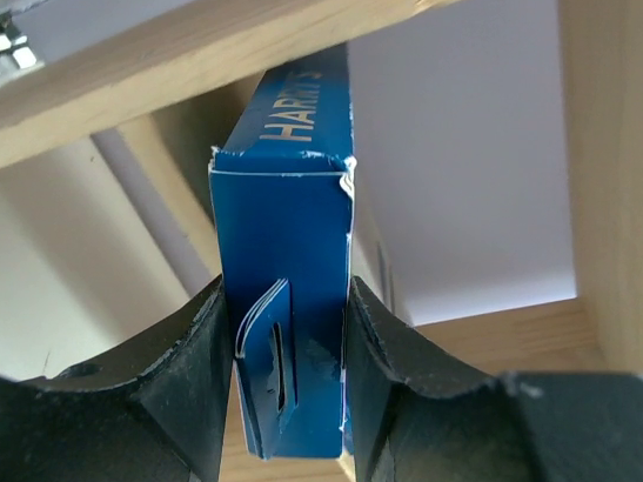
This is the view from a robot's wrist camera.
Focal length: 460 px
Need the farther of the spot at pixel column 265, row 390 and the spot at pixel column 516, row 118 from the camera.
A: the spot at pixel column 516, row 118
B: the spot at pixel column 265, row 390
A
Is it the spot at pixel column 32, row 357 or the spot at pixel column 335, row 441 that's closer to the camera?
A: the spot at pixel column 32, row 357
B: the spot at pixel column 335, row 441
B
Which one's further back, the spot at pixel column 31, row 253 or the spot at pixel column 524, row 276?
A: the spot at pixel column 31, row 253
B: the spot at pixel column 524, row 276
B
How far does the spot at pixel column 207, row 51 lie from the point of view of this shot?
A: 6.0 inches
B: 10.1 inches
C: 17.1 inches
A
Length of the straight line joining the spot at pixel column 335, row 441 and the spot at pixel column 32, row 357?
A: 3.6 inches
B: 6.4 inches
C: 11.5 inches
C
